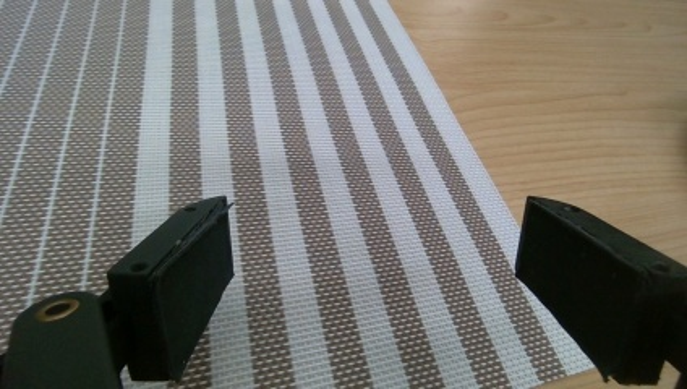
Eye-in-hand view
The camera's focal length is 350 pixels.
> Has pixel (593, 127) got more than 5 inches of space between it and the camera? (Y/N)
Y.
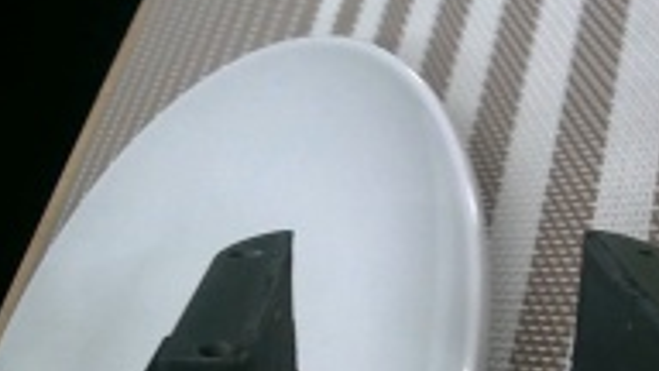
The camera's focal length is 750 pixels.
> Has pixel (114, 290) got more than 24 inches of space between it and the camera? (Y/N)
N.
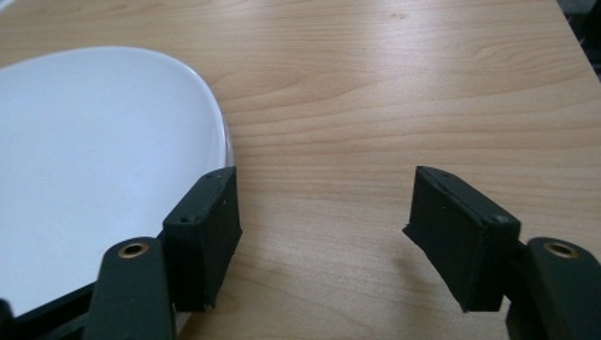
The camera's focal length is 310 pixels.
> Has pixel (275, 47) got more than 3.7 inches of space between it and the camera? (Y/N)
Y.
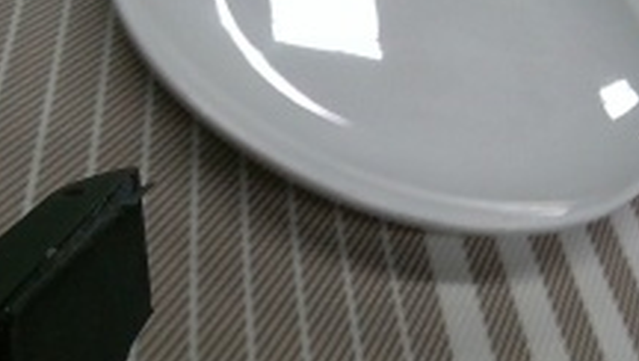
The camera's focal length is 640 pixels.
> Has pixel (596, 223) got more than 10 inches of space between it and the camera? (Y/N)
N.
